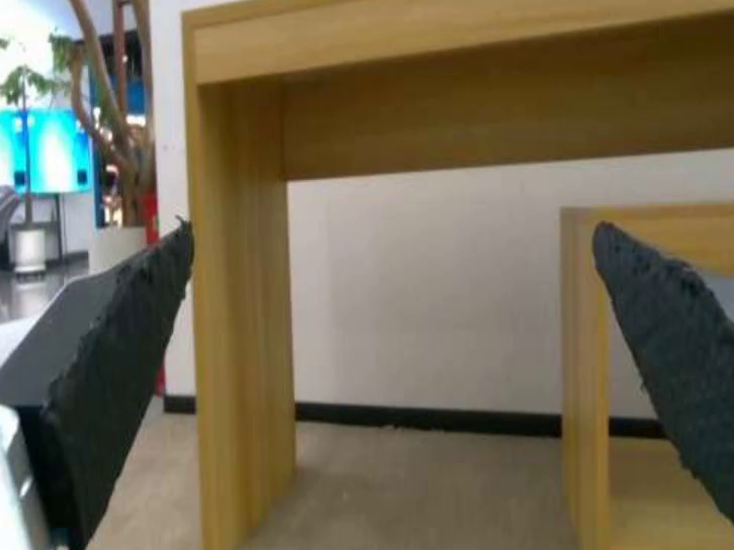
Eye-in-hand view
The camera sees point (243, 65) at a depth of 79.9 cm.
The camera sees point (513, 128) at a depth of 100.1 cm.
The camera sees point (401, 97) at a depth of 103.1 cm.
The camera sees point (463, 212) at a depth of 132.8 cm.
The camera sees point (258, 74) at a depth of 79.1 cm.
